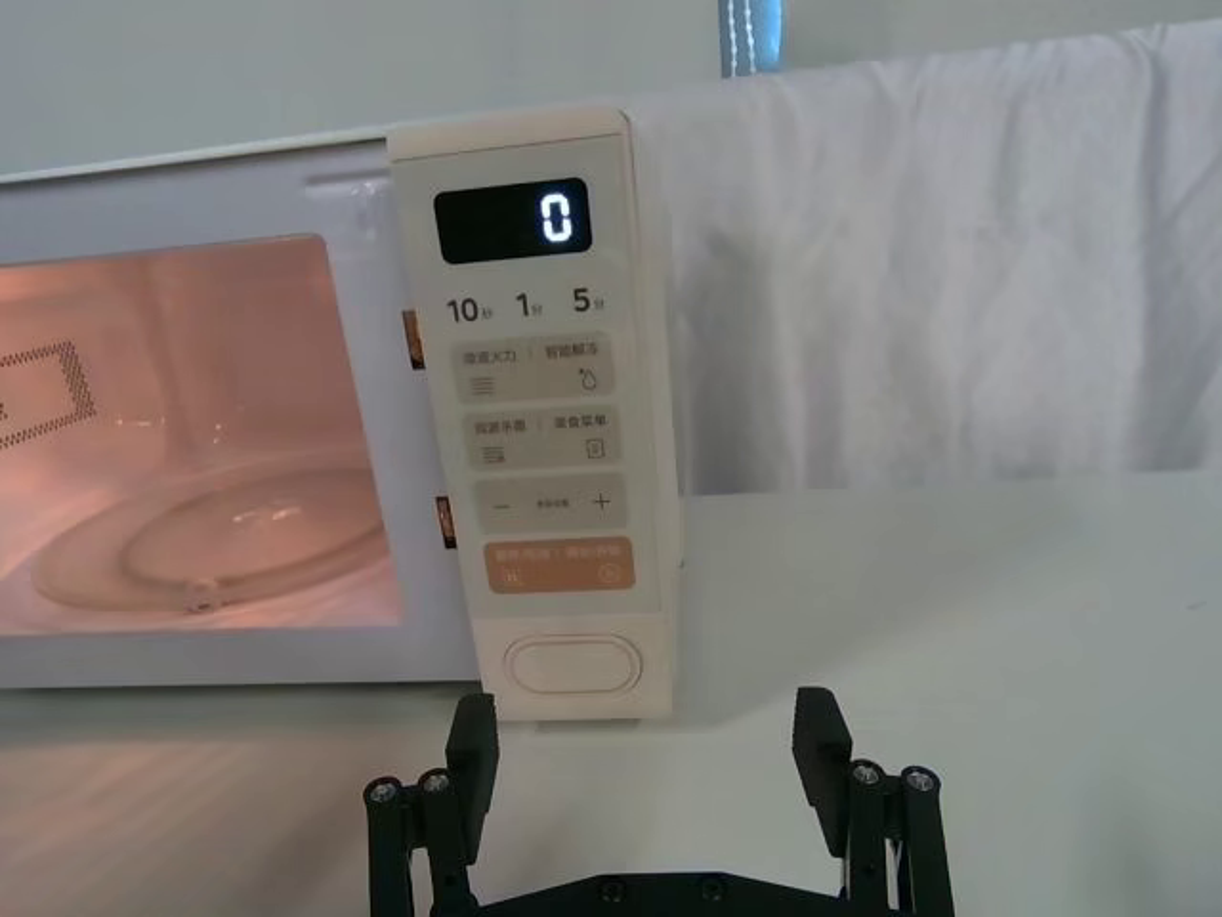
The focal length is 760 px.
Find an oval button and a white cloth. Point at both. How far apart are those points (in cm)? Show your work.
Oval button: pixel (583, 663), depth ~ 31.2 cm
White cloth: pixel (948, 262), depth ~ 58.6 cm
Offset in the image plane ~ 36.6 cm
Depth offset = 58.6 - 31.2 = 27.4 cm
Straight-line distance = sqrt(offset in the image plane**2 + depth offset**2) = sqrt(36.6**2 + 27.4**2) = 45.7 cm
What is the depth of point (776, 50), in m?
0.75
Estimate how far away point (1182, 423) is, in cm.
60.1
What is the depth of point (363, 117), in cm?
83.7
